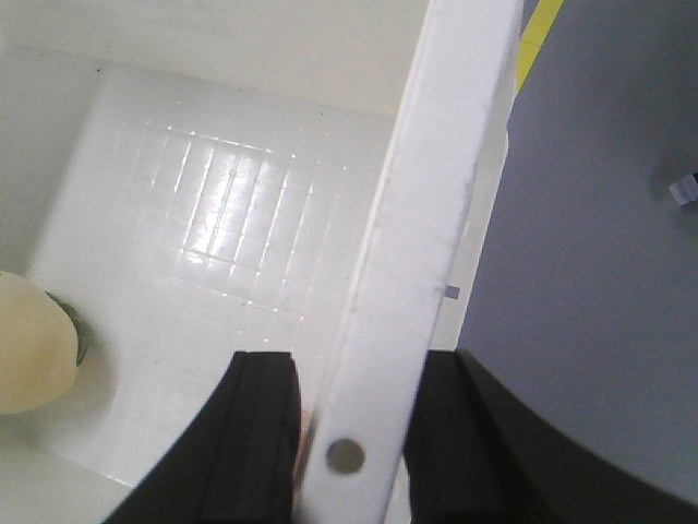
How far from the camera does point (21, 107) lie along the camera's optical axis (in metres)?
0.401

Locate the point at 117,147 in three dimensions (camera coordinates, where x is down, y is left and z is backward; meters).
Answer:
(-0.064, 0.154, -0.362)

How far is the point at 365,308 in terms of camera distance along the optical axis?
8.9 centimetres

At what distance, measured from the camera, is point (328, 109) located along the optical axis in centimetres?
32.8

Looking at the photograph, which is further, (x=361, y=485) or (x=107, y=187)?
(x=107, y=187)

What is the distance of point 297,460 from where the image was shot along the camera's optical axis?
90 mm

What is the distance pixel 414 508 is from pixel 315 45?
25.2 centimetres

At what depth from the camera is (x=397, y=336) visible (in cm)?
8.8

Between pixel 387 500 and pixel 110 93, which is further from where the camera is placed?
pixel 110 93

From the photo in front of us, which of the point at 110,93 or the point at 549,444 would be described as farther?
the point at 110,93

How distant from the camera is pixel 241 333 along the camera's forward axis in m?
0.324

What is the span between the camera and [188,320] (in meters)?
0.332

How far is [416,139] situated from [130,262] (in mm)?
293

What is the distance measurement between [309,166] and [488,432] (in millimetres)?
264

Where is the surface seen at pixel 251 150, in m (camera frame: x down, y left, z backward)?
(-0.059, 0.061, -0.338)

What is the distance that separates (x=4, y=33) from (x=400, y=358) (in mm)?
431

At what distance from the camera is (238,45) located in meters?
0.321

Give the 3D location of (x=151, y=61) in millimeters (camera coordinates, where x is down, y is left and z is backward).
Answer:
(-121, 131, -360)

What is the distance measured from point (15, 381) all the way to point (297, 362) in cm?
16.4

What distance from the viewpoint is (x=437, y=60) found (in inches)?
3.89

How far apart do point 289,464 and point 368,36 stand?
22.9cm
